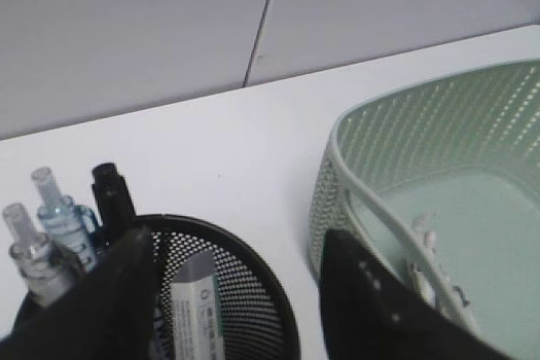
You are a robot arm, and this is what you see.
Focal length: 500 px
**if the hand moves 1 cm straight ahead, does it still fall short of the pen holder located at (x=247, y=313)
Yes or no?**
yes

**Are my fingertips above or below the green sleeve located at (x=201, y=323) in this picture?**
In the picture, the fingertips are above the green sleeve located at (x=201, y=323).

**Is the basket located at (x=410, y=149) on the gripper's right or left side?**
To bring the tool in line with the basket located at (x=410, y=149), nudge it right.

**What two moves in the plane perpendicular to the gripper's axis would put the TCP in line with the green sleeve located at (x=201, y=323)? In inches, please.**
To center the green sleeve located at (x=201, y=323) on the tool axis, the gripper moves 0.4 in left and 1.9 in down.

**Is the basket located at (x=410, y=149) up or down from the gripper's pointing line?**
In the gripper's frame, pointing straight at the basket located at (x=410, y=149) requires the gripper to move down.

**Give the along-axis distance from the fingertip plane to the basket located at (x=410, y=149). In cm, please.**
Only counting the approach direction, the basket located at (x=410, y=149) is forward of the fingertip plane by 18.6 cm.

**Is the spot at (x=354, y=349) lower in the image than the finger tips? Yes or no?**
Yes.

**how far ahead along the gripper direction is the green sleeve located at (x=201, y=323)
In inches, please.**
Along the gripper's pointing direction, the green sleeve located at (x=201, y=323) lies ahead of the fingertips by 1.3 in.

